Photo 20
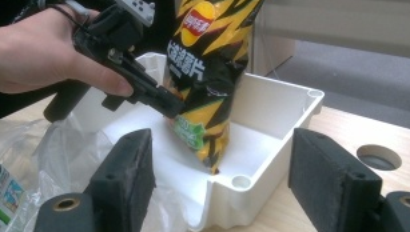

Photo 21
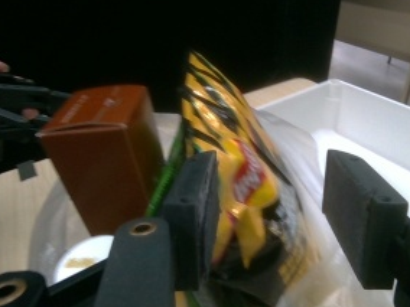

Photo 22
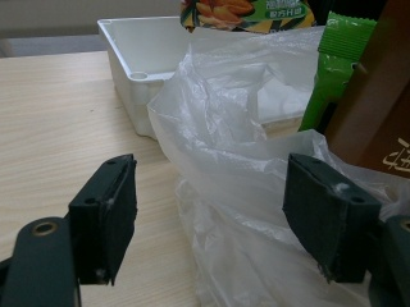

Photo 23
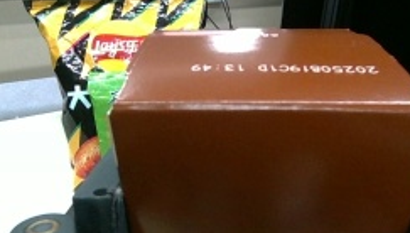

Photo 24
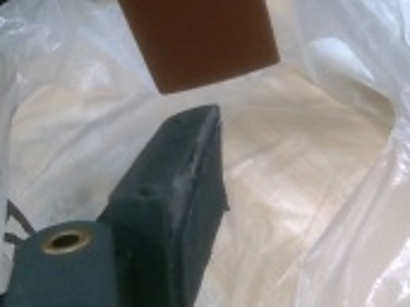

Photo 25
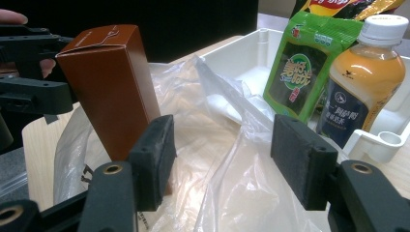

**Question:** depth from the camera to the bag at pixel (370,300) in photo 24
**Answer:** 23.2 centimeters

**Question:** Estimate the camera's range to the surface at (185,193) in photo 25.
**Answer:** 25.6 centimeters

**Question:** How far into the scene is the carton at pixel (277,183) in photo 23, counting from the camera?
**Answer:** 6.0 centimeters

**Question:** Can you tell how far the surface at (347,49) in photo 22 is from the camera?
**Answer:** 15.8 centimeters

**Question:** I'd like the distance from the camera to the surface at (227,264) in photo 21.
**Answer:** 15.7 centimeters

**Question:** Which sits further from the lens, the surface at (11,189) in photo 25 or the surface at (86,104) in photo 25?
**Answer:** the surface at (11,189) in photo 25

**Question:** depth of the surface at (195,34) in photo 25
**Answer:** 144.1 centimeters

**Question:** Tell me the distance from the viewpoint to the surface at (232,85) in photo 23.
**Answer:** 5.9 centimeters

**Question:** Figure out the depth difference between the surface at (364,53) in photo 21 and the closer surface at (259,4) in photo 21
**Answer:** 105.6 centimeters

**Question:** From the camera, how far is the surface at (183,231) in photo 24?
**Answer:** 7.6 centimeters

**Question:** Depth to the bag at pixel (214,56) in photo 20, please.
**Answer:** 32.0 centimeters

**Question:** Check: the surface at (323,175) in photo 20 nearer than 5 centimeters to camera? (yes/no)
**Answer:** no

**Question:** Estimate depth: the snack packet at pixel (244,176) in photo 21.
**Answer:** 15.0 centimeters

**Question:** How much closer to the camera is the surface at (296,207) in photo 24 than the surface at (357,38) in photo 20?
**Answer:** 113.4 centimeters

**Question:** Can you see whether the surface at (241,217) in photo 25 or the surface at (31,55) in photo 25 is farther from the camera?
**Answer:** the surface at (241,217) in photo 25

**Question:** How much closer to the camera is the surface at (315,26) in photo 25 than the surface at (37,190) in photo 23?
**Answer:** 13.2 centimeters

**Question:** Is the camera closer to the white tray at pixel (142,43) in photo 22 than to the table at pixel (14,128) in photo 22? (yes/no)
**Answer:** no

